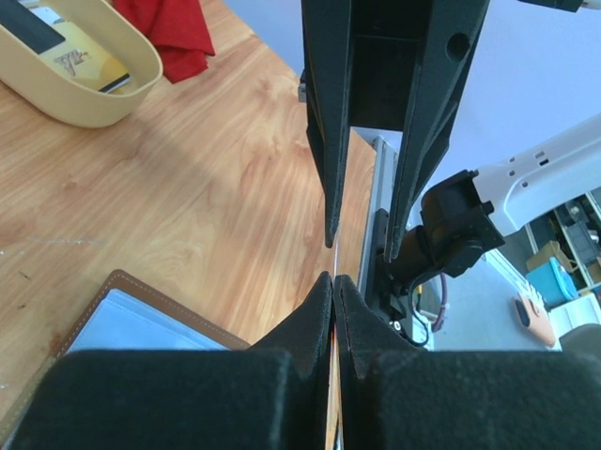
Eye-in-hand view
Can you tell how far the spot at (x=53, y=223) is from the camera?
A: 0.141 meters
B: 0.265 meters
B
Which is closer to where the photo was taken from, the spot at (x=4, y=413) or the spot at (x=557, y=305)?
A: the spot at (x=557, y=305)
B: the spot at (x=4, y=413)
B
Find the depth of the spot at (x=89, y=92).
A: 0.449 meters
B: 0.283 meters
B
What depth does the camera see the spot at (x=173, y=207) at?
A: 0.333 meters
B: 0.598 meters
A
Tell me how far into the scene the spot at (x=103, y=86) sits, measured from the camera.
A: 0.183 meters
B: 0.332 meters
B
